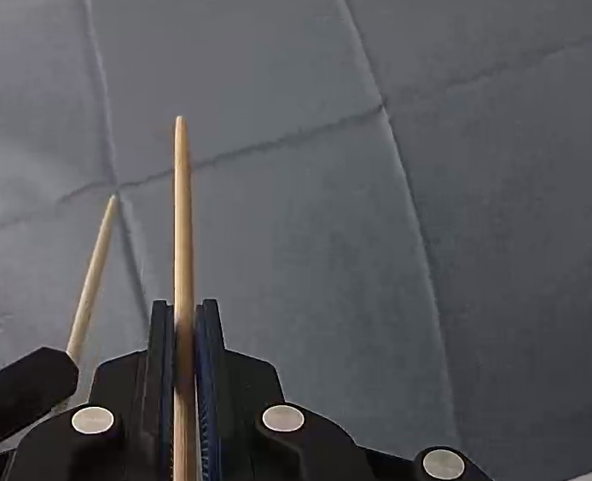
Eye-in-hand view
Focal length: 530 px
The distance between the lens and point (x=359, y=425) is 0.36 metres.
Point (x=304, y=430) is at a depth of 0.08 metres.
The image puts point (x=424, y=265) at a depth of 0.35 metres.
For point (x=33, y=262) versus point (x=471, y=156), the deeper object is point (x=33, y=262).
